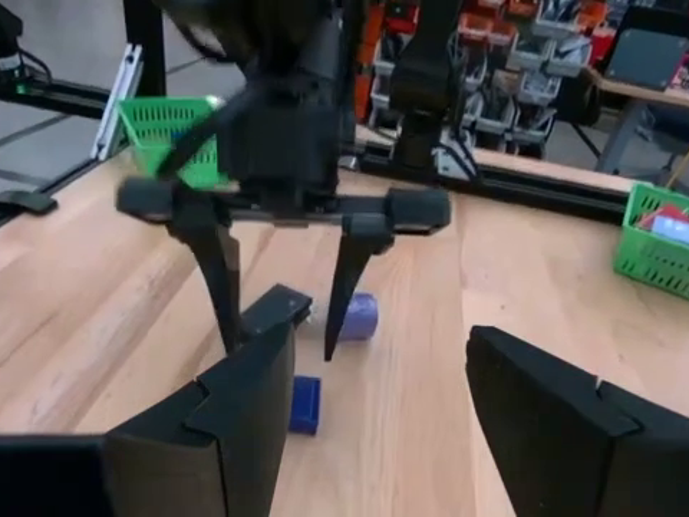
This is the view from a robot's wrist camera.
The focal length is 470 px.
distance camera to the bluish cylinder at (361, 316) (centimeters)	34
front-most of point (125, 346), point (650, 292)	point (125, 346)
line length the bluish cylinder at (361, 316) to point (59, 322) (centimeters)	22
